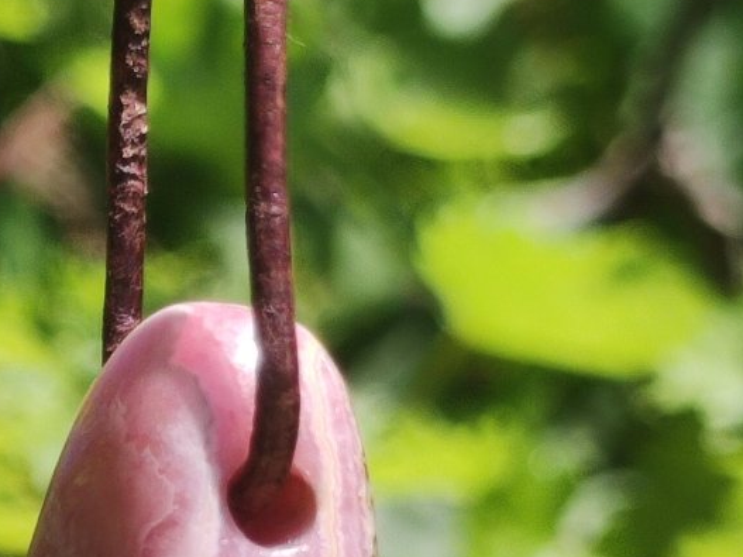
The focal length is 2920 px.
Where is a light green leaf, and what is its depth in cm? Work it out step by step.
Pixel: (560, 291)
Edges: (422, 257), (698, 327)
Apparent size = √((698 - 422)² + (327 - 257)²) = 285 px
Actual size ≈ 4.9 cm
Distance = focal length × actual size / apparent size = 2920 × 4.9 / 285 = 50.2 cm
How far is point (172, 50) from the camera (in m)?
0.490
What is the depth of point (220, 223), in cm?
52.7
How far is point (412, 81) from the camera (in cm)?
52.9
